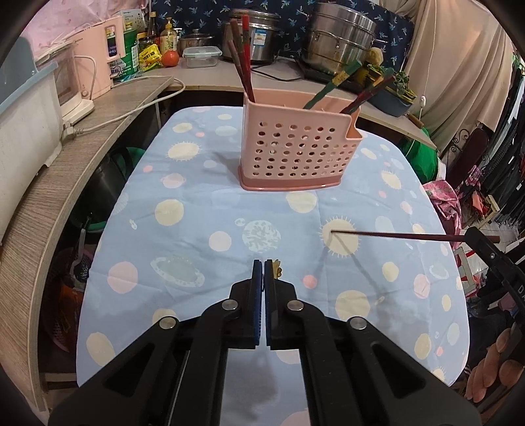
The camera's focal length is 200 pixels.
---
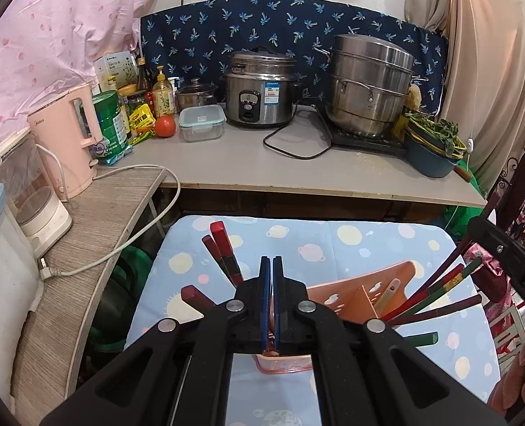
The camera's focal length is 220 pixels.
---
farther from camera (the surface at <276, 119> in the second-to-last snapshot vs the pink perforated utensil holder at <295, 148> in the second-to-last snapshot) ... the pink perforated utensil holder at <295, 148> in the second-to-last snapshot
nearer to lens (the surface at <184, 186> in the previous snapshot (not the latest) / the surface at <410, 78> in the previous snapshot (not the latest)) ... the surface at <184, 186> in the previous snapshot (not the latest)
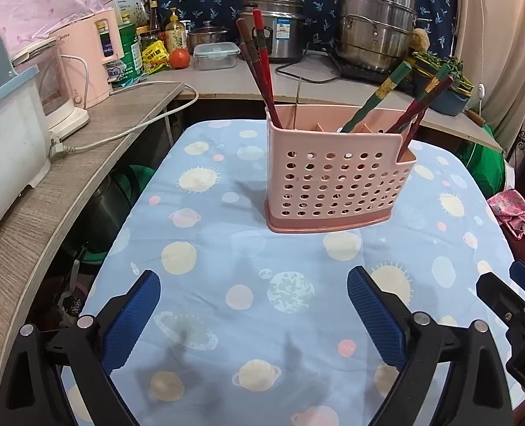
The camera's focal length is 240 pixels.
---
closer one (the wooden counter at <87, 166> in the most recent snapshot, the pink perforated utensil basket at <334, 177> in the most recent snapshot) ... the pink perforated utensil basket
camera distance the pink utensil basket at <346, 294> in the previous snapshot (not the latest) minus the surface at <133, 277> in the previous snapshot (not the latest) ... -31 centimeters
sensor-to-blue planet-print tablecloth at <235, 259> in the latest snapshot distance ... 28 centimeters
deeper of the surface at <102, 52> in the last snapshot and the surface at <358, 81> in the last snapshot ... the surface at <358, 81> in the last snapshot
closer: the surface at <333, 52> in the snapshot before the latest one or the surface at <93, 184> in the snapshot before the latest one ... the surface at <93, 184> in the snapshot before the latest one
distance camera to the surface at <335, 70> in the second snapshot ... 55 centimeters
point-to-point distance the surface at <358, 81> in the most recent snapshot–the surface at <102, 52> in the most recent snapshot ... 77 centimeters
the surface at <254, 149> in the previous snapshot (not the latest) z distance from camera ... 61 centimeters
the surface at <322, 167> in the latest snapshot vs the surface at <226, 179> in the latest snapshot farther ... the surface at <226, 179> in the latest snapshot
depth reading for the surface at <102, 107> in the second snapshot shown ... 43 centimeters
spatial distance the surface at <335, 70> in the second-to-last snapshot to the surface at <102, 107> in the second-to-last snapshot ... 69 centimeters
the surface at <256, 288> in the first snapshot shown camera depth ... 9 centimeters
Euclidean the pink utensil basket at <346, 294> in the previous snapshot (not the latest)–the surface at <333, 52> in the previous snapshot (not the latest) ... 67 centimeters
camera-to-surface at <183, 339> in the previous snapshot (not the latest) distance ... 7 centimeters
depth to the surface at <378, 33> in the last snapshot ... 52 centimeters
